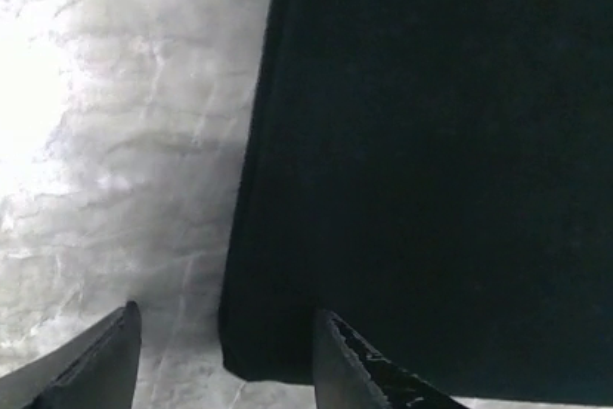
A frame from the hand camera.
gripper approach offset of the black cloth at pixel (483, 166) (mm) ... 19
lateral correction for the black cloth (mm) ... right: 60
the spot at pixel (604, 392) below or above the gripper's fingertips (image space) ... below
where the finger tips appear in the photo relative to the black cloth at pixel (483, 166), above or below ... below
